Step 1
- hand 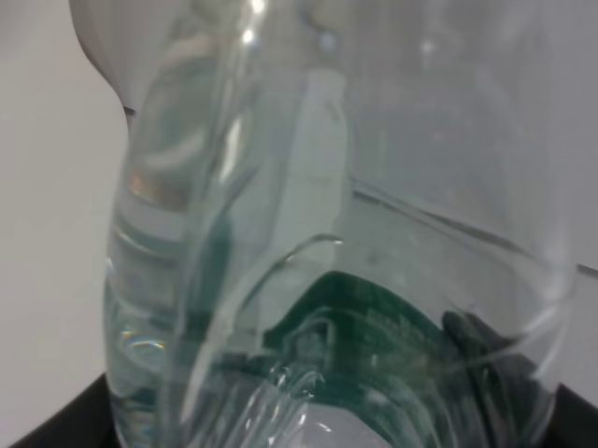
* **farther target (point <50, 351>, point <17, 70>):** Point <50, 351>
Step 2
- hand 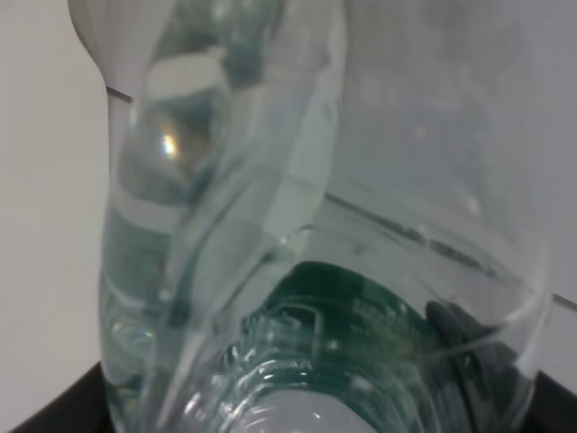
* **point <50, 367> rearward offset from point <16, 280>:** 70mm
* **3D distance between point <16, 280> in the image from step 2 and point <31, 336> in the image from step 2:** 49mm
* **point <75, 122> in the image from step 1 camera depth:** 245mm
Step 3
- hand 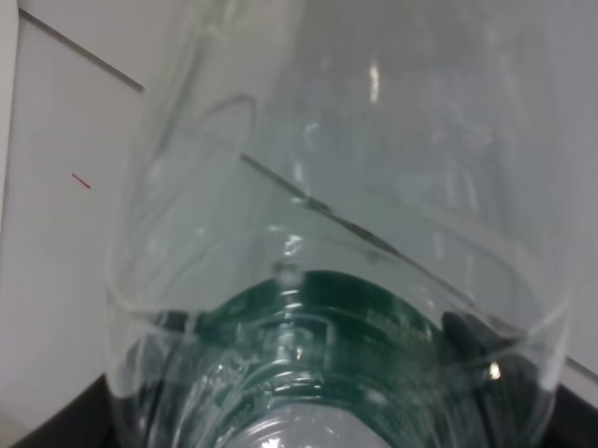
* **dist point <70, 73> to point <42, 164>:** 66mm
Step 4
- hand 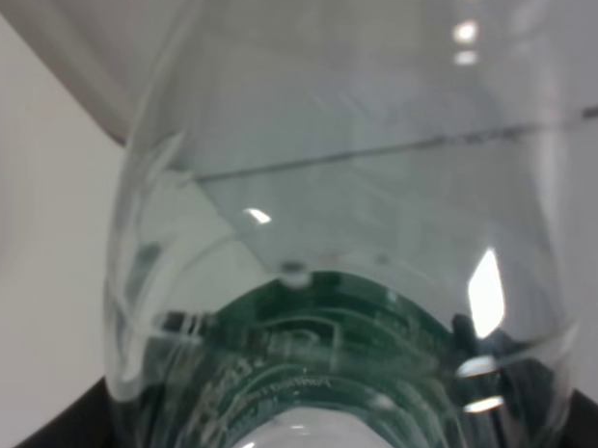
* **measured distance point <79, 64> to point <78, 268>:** 86mm
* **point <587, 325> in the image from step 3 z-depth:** 274mm
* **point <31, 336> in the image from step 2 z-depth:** 301mm
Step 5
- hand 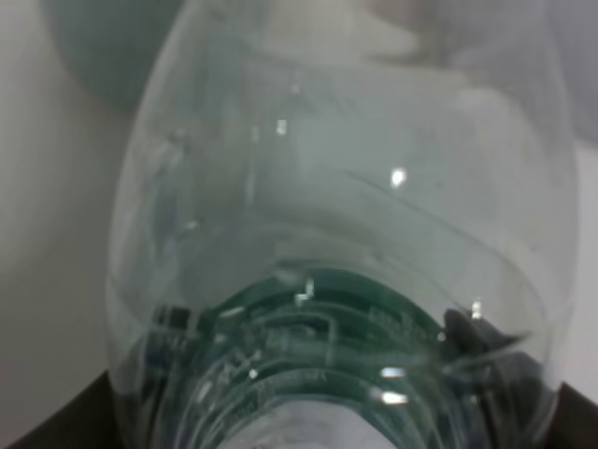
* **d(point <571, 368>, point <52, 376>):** 192mm
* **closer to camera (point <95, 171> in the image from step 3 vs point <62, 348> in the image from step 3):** Point <95, 171> in the image from step 3
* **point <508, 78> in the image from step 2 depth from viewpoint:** 216mm
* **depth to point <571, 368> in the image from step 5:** 228mm
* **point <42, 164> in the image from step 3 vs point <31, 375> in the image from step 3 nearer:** Point <42, 164> in the image from step 3
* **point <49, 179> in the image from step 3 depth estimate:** 328mm
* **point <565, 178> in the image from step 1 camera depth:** 240mm
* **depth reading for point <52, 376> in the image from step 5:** 169mm
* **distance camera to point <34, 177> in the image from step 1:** 231mm
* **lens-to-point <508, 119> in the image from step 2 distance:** 223mm
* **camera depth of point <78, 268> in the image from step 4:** 231mm
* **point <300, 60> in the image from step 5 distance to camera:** 248mm
